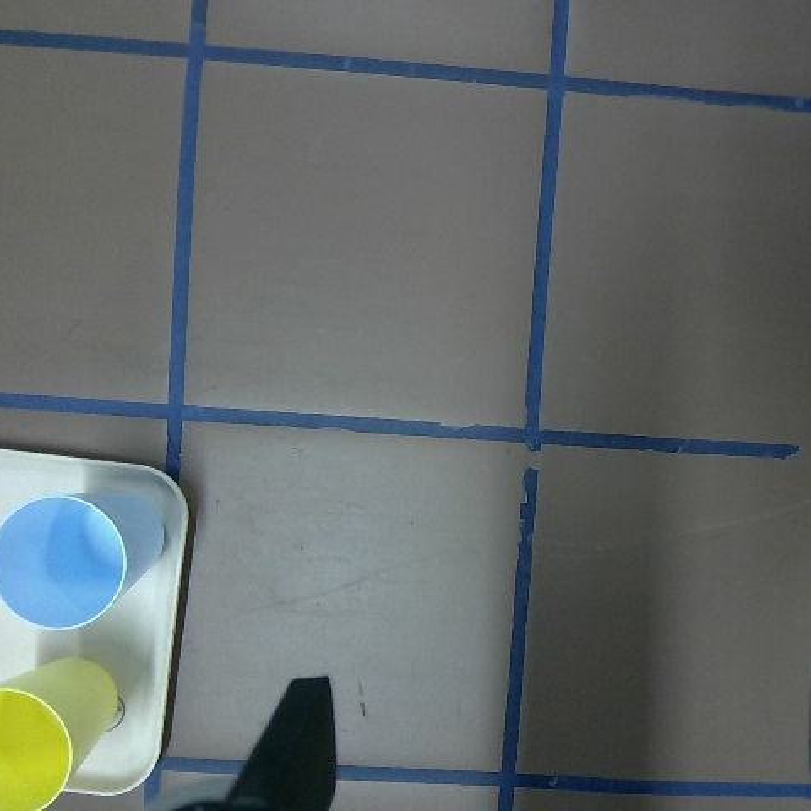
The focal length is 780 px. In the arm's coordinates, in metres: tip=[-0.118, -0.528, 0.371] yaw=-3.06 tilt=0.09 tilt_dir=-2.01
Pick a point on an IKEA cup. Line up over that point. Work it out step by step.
IKEA cup: at (70, 553)
Spot straight below the gripper: (503, 476)
Error right in the picture ≈ -0.264 m
Error up in the picture ≈ -0.038 m
Picture right, in the arm's axes = (cos(yaw), sin(yaw)) = (cos(-3.06), sin(-3.06)) = (-0.997, -0.082)
Picture up, in the arm's axes = (-sin(yaw), cos(yaw)) = (0.082, -0.997)
Move = error right * picture right + error up * picture up = -0.264 * (-0.997, -0.082) + (-0.038) * (0.082, -0.997) = (0.260, 0.060) m
Target = tip + move = (-0.118, -0.528) + (0.260, 0.060) = (0.142, -0.468) m
Length of the move = sqrt(0.260^2 + 0.060^2) = 0.267 m
Already lined up (within 0.02 m)? 0.267 >= 0.02, so no
